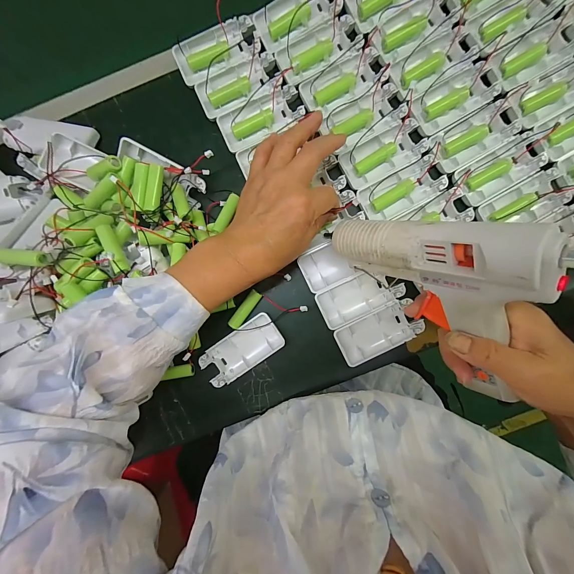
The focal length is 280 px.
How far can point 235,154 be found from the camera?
1.034 feet

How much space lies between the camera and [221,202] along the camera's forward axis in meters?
0.32

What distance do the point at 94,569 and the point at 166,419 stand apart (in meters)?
0.19

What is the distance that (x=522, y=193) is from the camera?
307mm

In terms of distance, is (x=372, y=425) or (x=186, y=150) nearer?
(x=372, y=425)

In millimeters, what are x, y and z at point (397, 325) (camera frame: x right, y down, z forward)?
(126, 44, 323)

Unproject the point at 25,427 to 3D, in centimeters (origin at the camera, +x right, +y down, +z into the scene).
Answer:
(-17.1, 9.2, 18.4)

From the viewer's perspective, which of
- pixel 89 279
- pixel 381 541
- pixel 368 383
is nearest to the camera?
pixel 381 541

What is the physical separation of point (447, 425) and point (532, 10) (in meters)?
0.44

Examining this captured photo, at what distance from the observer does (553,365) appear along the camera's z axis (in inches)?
7.76

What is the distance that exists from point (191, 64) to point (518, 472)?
0.50 meters

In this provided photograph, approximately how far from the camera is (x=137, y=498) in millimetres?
203

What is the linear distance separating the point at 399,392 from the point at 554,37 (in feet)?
1.45

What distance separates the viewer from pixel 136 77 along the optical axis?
33.3 cm

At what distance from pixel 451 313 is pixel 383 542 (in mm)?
166

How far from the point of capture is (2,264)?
265 millimetres

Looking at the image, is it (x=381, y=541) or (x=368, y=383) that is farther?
(x=368, y=383)

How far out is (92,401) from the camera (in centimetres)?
20.0

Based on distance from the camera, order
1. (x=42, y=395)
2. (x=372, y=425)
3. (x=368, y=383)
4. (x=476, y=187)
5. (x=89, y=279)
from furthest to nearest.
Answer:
(x=368, y=383) > (x=476, y=187) > (x=89, y=279) > (x=372, y=425) > (x=42, y=395)

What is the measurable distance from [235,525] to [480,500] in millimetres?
165

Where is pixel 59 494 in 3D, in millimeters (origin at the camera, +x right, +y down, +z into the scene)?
(-133, 122, 165)

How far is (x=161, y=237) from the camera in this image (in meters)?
0.29

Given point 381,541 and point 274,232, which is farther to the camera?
point 274,232
